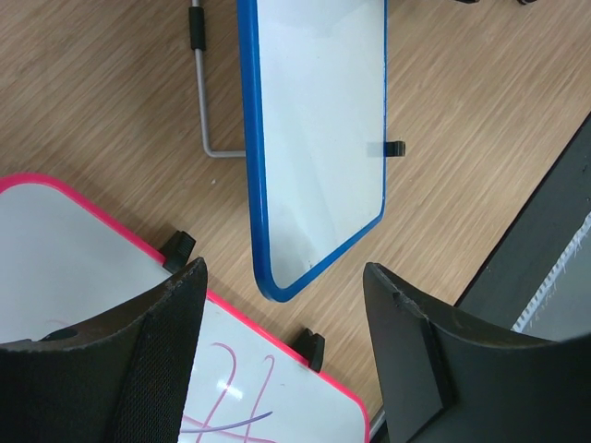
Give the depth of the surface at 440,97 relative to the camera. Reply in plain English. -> Looking through the camera, the surface at 440,97 is about 358 millimetres away.
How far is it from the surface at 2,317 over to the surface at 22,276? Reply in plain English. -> The straight-line distance between the surface at 2,317 and the surface at 22,276 is 21 millimetres.
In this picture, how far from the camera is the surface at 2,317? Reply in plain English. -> The surface at 2,317 appears at a camera distance of 180 millimetres.
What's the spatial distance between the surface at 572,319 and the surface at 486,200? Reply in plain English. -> The 3D distance between the surface at 572,319 and the surface at 486,200 comes to 283 millimetres.
